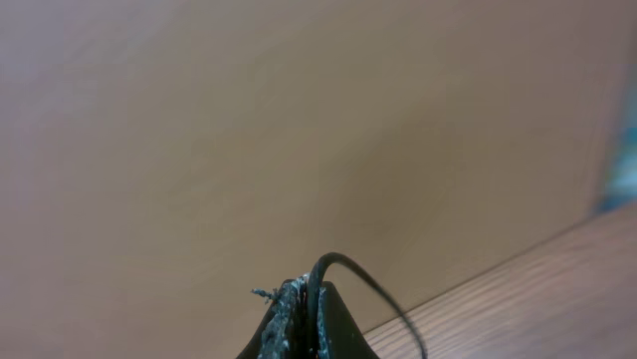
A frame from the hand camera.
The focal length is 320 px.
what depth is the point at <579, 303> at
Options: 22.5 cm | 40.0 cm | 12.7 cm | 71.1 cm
40.0 cm
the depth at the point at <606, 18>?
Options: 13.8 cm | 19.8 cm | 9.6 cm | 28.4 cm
28.4 cm
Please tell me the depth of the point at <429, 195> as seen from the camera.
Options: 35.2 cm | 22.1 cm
35.2 cm
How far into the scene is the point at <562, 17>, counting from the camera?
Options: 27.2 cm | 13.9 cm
27.2 cm
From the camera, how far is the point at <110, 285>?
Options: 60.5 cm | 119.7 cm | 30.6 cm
30.6 cm
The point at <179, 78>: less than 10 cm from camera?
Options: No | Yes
No
